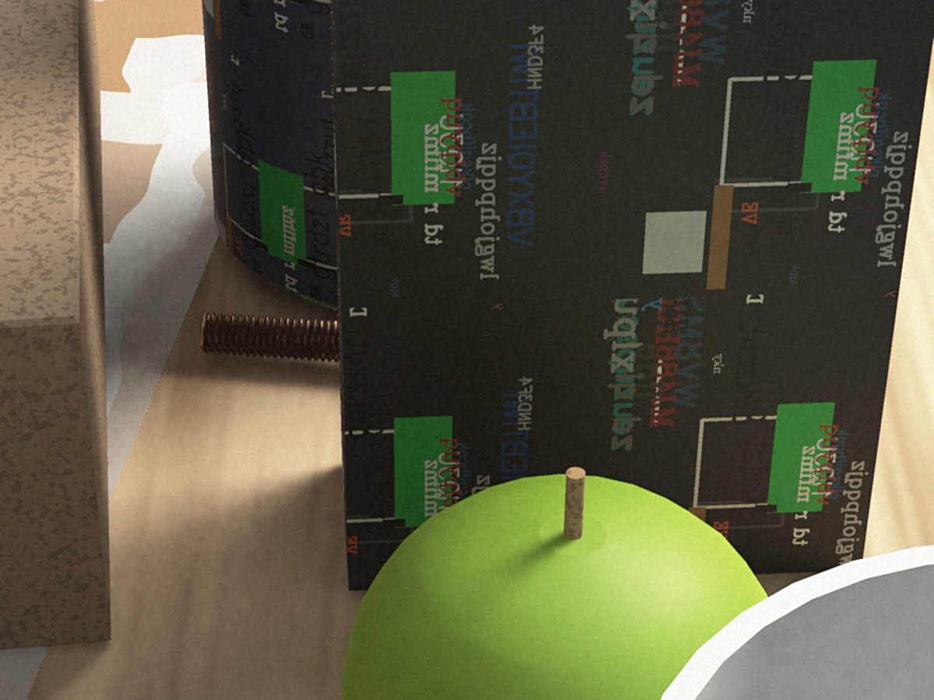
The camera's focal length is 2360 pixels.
**Question:** What's the range from the camera to point (916, 577) (cm)?
**Answer:** 25.6

**Question:** What's the range from the camera to point (784, 29) (cm)?
**Answer:** 33.5

**Question:** What's the range from the camera to point (932, 540) (cm)?
**Answer:** 40.1

**Question:** What's the range from the camera to point (524, 696) (cm)?
**Answer:** 29.8

**Question:** What's the range from the camera to point (699, 377) (cm)?
**Answer:** 36.9

